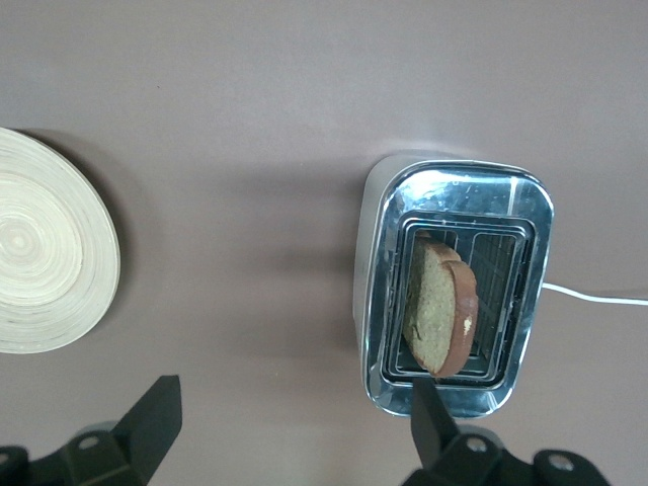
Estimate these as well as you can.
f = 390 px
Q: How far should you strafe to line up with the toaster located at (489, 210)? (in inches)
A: right: 5.9
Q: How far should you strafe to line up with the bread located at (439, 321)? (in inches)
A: right: 4.1
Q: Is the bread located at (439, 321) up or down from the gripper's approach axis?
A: down
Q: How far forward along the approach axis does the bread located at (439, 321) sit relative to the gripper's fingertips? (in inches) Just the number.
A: 6.1
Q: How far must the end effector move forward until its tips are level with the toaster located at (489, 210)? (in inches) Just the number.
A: 6.8
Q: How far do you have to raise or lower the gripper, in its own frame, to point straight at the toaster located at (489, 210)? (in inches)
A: up: 2.7
